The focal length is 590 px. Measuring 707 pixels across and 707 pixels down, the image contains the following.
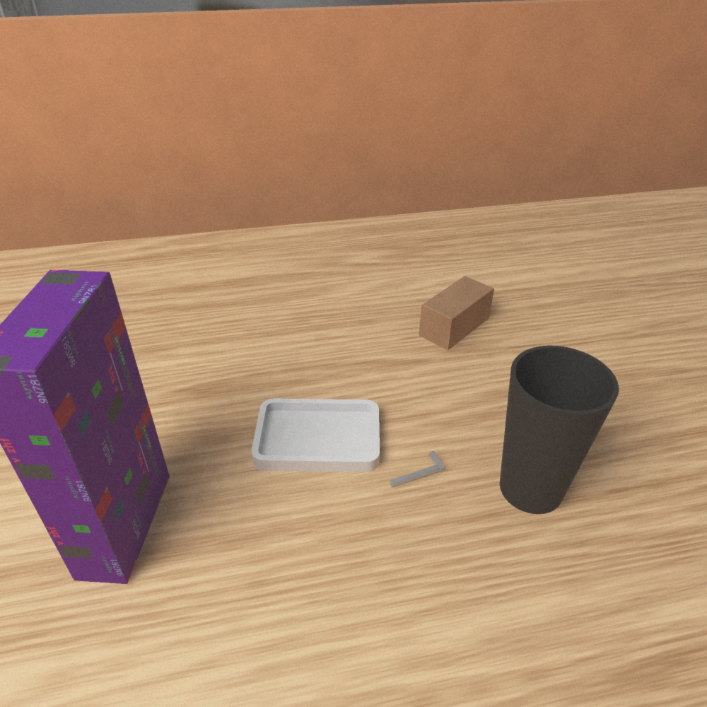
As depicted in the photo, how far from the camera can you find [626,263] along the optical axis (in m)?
0.727

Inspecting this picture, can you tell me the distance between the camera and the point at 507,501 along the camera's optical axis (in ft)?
1.472

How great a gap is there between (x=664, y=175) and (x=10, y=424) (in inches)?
41.58

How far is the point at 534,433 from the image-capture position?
1.264 feet

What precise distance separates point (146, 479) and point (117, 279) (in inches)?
13.83

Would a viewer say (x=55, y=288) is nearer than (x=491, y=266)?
Yes

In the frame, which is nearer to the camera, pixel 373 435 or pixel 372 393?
pixel 373 435

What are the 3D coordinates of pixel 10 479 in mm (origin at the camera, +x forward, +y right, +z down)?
(464, -268, 99)

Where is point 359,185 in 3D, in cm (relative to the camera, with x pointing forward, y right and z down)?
(90.9, 0.9, -25.7)

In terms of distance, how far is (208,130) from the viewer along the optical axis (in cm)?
81.4

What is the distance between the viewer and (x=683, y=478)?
0.466 meters

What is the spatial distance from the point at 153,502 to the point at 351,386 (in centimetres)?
20.0

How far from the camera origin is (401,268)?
716 mm

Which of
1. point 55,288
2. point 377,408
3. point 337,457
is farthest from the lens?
point 377,408

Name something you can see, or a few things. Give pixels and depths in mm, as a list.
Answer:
- tray (317, 435): 497 mm
- box (455, 312): 575 mm

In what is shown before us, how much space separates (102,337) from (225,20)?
0.565 m

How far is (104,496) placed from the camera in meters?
0.355

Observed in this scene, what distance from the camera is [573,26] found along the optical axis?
2.721 feet
